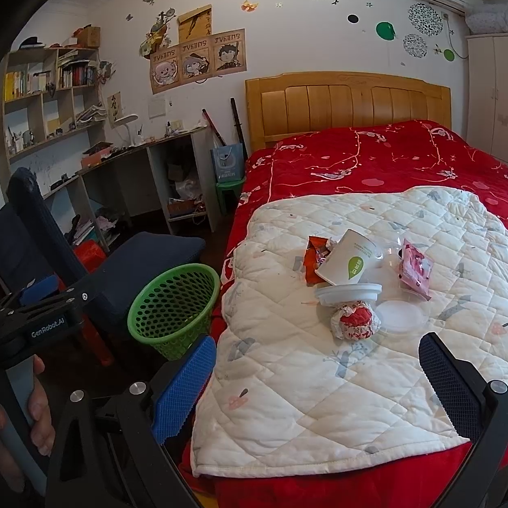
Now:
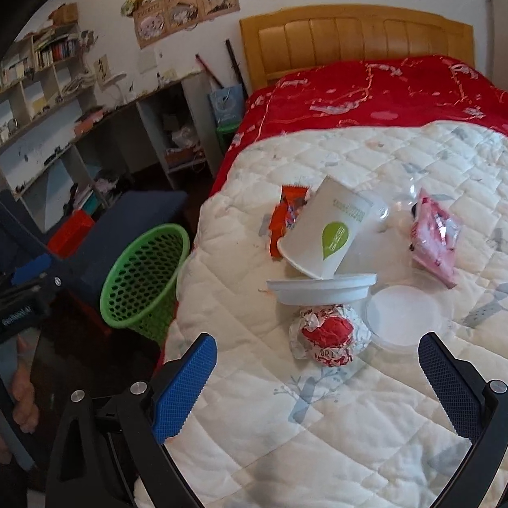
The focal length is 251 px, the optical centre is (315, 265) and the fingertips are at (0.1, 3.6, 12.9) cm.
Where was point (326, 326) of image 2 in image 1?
[357, 312]
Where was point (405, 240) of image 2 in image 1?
[395, 273]
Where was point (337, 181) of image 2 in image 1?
[356, 233]
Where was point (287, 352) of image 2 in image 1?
[328, 336]
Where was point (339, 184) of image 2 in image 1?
[357, 233]
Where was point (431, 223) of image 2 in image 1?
[412, 260]
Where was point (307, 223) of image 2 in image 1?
[336, 258]
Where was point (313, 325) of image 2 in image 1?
[349, 312]
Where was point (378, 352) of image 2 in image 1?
[385, 337]
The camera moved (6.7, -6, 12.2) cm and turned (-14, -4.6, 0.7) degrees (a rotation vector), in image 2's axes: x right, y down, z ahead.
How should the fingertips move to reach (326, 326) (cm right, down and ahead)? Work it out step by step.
Match in image 1: (357, 312)
Lens distortion: small
Without the rotation = (357, 312) rotated by (14, 4.6, -0.7) degrees = (378, 250)
Parallax in y = 250 − 326 = -76 px
Pixels from centre = 250 − 265 = -15 px
Depth = (focal length × move down − pixels from centre × move ahead) / parallax = (251 × (-6) − (-15) × 12.2) / (-76) = (-1506 − (-183)) / (-76) = -1323 / (-76) = 17.4 cm
Right of the camera = (x − centre x) × depth / focal length = (326 − 315) × 17.4 / 251 = 0.8 cm
Down from the camera = (y − centre y) × depth / focal length = (326 − 265) × 17.4 / 251 = 4.2 cm
From the fingertips = (right, down, depth) − fingertips = (0.8, 4.2, 17.4) − (0.1, 3.6, 12.9) = (0.7, 0.6, 4.5) cm
Would the fingertips close on that exact spot? no
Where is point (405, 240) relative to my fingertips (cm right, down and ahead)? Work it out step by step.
Match in image 1: (395, 273)
Lens distortion: small
Without the rotation = (395, 273) rotated by (14, 4.6, -0.7) degrees = (420, 209)
Parallax in y = 209 − 240 = -31 px
Pixels from centre = 209 − 265 = -56 px
Depth = (focal length × move down − pixels from centre × move ahead) / parallax = (251 × (-6) − (-56) × 12.2) / (-31) = (-1506 − (-683.2)) / (-31) = -822.8 / (-31) = 26.5 cm
Right of the camera ≈ 10.1 cm
Down from the camera ≈ -2.8 cm
From the fingertips = (right, down, depth) − fingertips = (10.1, -2.8, 26.5) − (0.1, 3.6, 12.9) = (10.0, -6.4, 13.6) cm
Would the fingertips close on that exact spot? no
